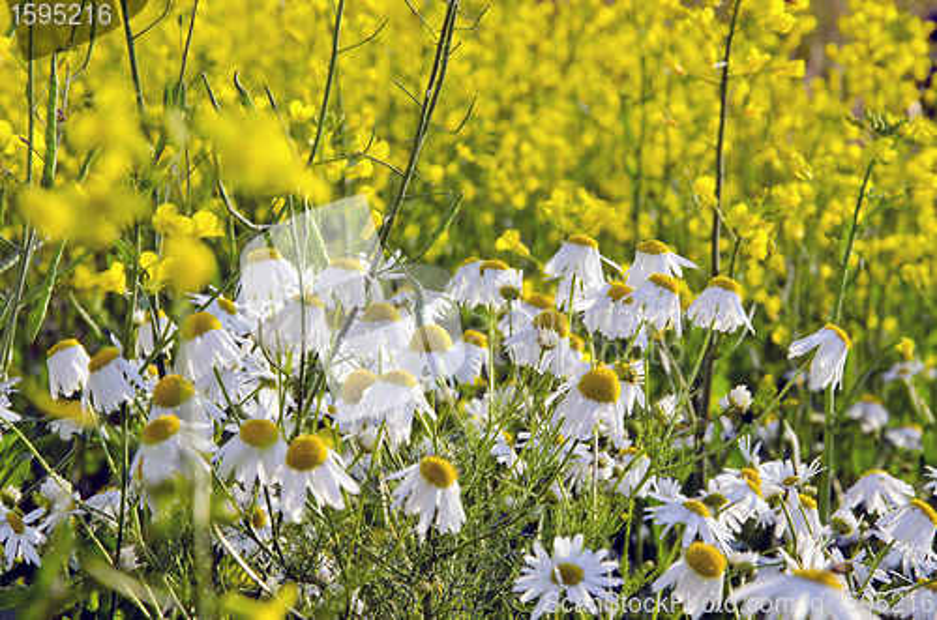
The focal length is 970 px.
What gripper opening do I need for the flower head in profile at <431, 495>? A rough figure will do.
3 cm

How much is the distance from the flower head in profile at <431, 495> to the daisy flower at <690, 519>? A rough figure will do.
11 cm

